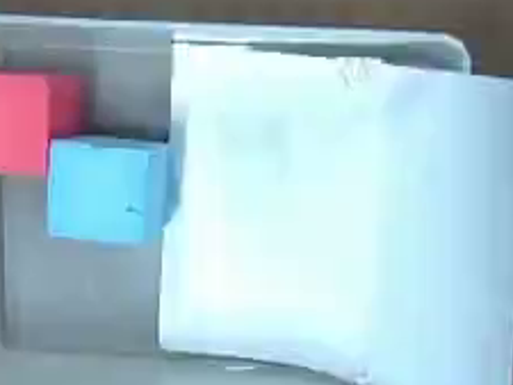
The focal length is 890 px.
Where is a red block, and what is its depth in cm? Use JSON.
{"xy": [3, 117], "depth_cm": 53.8}
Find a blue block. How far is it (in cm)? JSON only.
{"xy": [106, 181], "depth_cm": 54.5}
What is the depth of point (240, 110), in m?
0.594
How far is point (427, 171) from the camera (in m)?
0.553
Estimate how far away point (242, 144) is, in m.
0.599
